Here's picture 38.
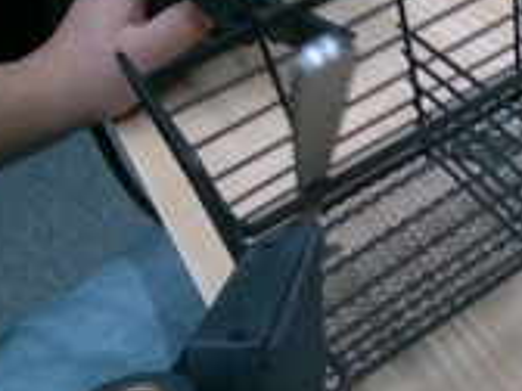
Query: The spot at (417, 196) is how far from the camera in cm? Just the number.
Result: 32.4
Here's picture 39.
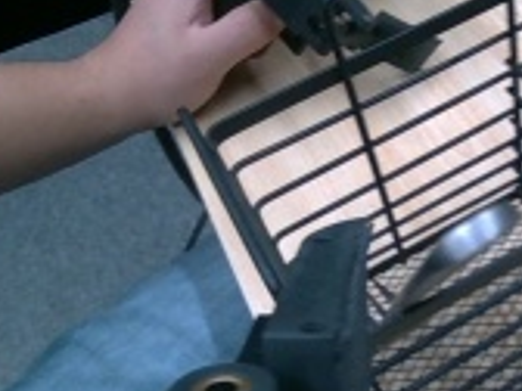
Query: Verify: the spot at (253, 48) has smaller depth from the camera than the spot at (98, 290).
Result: yes
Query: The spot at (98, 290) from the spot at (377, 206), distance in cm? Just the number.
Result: 100.4
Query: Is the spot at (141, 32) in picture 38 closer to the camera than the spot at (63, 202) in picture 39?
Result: yes
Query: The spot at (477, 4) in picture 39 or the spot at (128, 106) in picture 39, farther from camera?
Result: spot at (128, 106) in picture 39
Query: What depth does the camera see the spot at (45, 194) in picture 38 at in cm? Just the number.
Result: 146.3
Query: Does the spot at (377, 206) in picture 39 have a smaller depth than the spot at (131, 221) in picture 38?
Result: yes
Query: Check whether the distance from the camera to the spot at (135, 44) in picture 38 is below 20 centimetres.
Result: no
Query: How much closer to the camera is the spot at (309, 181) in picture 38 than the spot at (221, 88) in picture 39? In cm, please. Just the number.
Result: 23.2
